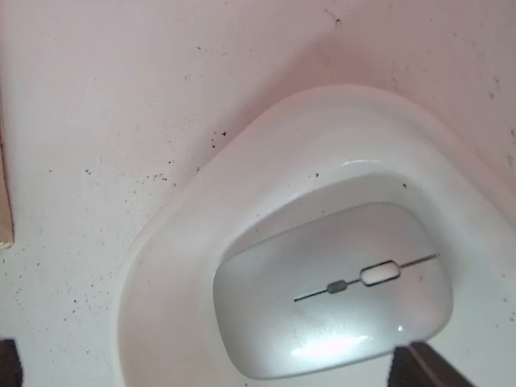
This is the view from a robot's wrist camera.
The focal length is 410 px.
Tell me how long the silver mouse seen at x=339, y=290 is, end to end.
10.7 centimeters

